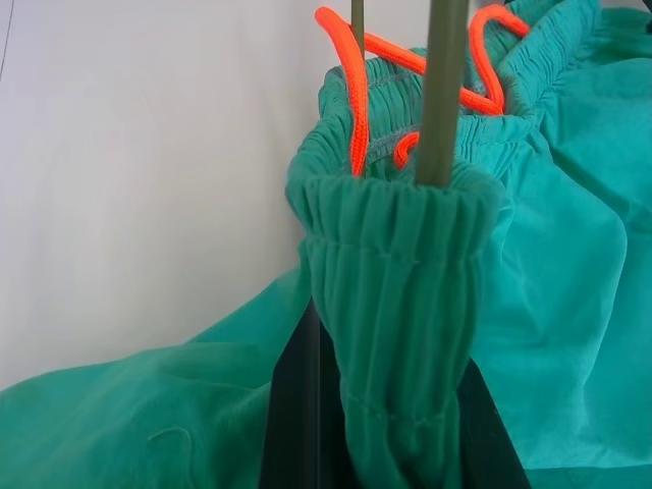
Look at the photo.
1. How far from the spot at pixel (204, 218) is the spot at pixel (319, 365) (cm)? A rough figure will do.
Looks like 13cm.
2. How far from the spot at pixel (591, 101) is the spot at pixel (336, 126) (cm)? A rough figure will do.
Looks like 9cm.
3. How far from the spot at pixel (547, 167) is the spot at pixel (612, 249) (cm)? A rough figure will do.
Looks like 3cm.
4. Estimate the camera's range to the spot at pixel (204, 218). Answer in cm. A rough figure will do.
Depth: 18cm.
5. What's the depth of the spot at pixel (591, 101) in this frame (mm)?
Roughly 131mm from the viewpoint.
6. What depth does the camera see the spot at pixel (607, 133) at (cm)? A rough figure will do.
It's 13cm away.
